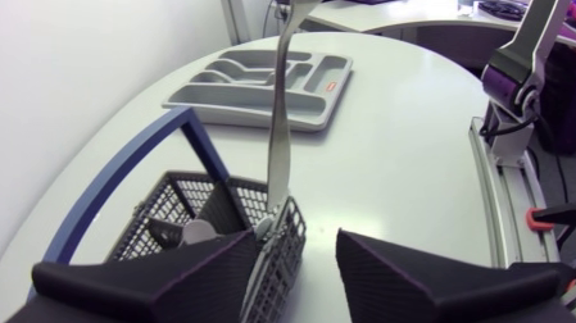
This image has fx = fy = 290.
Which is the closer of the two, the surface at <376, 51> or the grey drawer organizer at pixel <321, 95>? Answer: I'd say the grey drawer organizer at pixel <321, 95>.
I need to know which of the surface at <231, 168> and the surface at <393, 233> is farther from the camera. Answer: the surface at <231, 168>
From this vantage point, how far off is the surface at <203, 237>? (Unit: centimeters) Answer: 23.5 centimeters, roughly.
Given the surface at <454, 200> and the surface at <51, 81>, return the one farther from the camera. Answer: The surface at <51, 81>, it's more distant.
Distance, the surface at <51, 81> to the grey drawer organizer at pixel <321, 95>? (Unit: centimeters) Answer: Somewhere around 66.2 centimeters.
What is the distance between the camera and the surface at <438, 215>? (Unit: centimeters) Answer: It's roughly 33.8 centimeters from the lens.
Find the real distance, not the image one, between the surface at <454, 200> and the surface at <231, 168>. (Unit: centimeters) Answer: Roughly 34.6 centimeters in a straight line.
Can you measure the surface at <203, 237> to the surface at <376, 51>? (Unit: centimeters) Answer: ~70.0 centimeters
